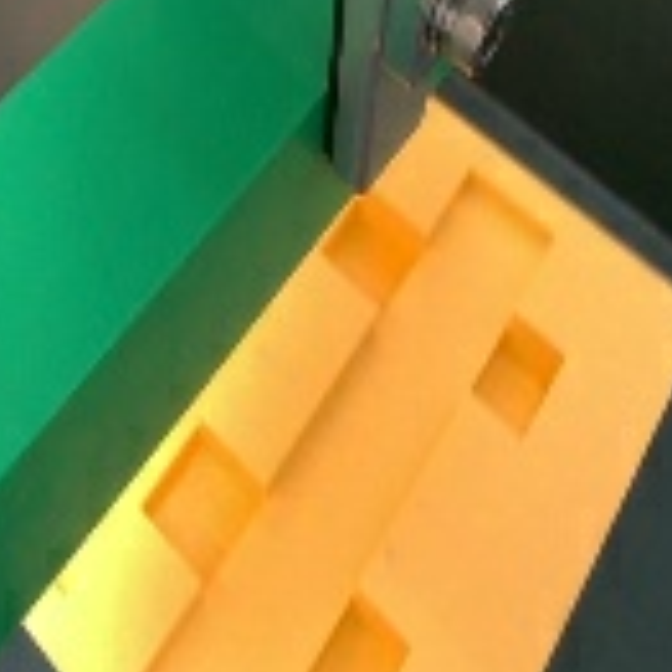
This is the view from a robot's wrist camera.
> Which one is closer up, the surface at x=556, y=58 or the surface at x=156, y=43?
the surface at x=156, y=43
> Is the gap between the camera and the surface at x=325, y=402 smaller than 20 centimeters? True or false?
false
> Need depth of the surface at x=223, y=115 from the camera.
12.0 centimeters
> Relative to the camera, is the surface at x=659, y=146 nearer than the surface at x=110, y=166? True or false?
false
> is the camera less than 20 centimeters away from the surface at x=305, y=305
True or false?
false
